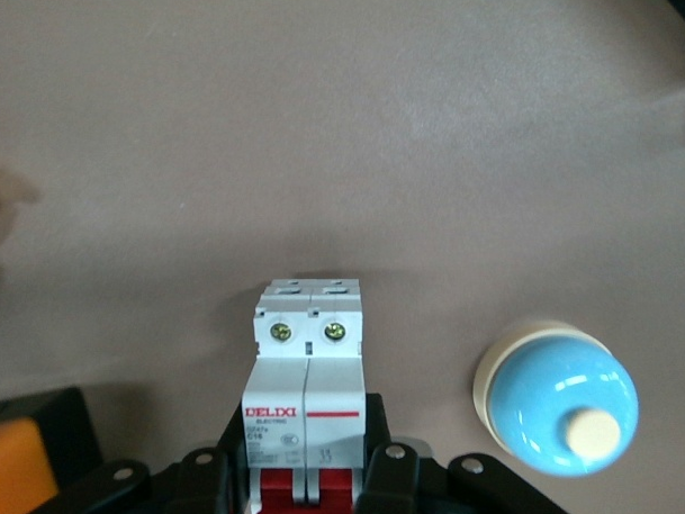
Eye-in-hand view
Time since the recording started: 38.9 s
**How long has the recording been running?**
38.9 s

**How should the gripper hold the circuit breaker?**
Grip it firmly by its flat sides.

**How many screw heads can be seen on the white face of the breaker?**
There are two screw heads on the breaker's white face.

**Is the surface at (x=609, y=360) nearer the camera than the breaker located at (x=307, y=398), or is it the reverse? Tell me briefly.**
The breaker located at (x=307, y=398) sits closer.

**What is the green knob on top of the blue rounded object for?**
The knob is cream, not green; its purpose isn't clear.

